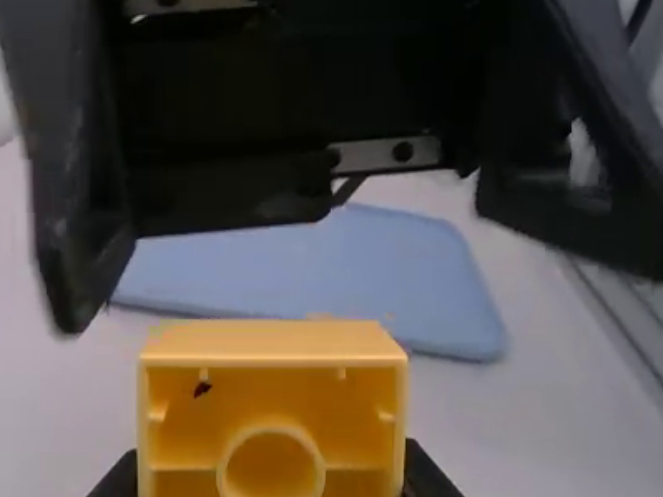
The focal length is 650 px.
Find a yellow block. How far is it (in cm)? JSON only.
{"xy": [273, 418], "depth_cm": 7.8}
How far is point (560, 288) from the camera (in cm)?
66.1
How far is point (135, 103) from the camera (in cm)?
15.6
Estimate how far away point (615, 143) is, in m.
0.101
